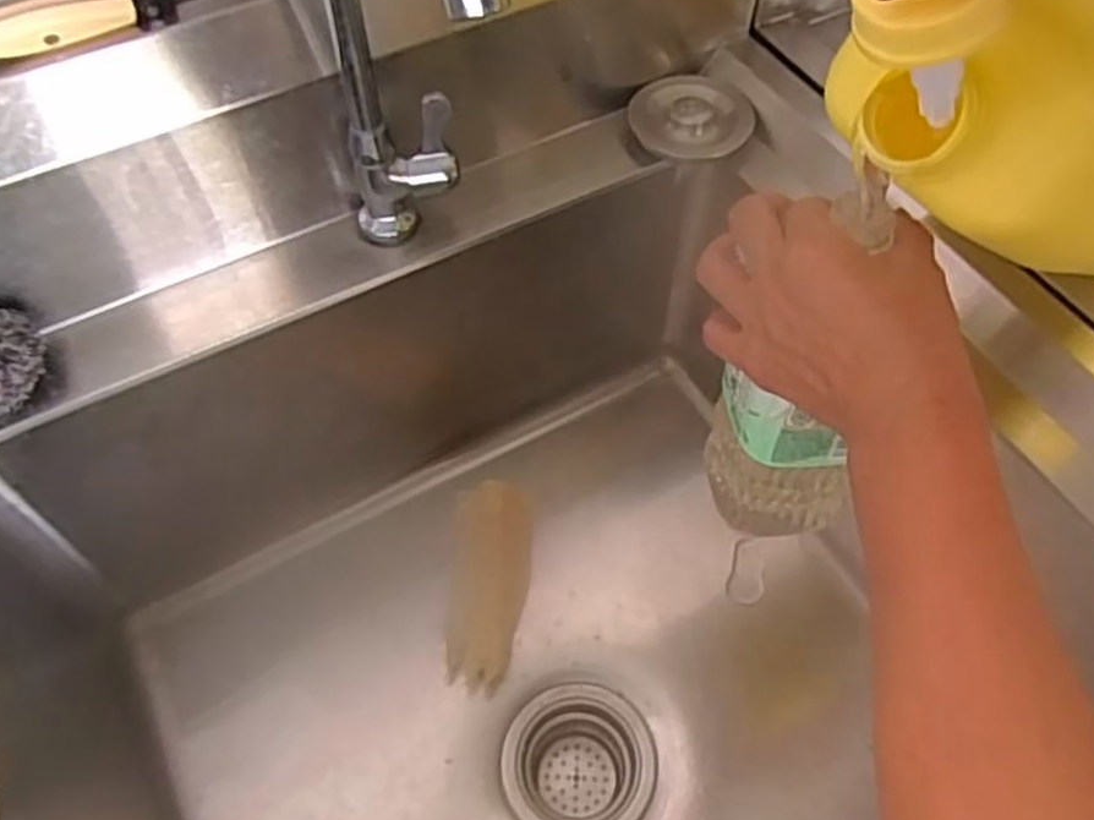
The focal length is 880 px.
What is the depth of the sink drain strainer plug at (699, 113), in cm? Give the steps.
Edge pixels: (627, 118), (757, 118)
Real span: about 9.0 cm
Span in the image = 757 - 627 = 130 px
Depth = focal length * real span / span in the image = 880 * 9.0 / 130 = 60.9 cm
